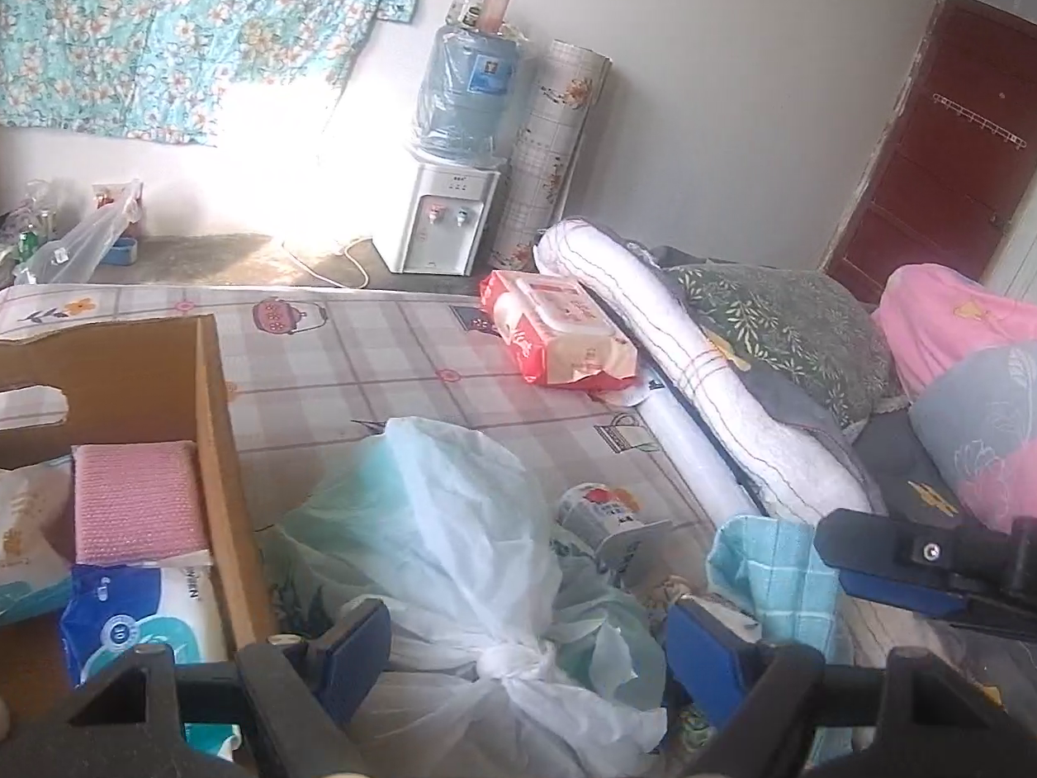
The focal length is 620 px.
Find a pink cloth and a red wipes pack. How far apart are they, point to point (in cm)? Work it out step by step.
Pink cloth: pixel (135, 499), depth ≈ 31.6 cm
Red wipes pack: pixel (565, 324), depth ≈ 59.9 cm
Gap across the image ≈ 31.4 cm
Depth gap = 59.9 - 31.6 = 28.3 cm
Distance = √(gap across the image² + depth gap²) = √(31.4² + 28.3²) = 42.3 cm
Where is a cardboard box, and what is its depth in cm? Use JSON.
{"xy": [218, 432], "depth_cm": 27.0}
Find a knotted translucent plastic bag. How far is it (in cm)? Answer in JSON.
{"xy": [457, 555], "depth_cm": 27.1}
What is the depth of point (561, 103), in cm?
166.1
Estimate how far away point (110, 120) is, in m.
1.251
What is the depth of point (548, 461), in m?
0.522
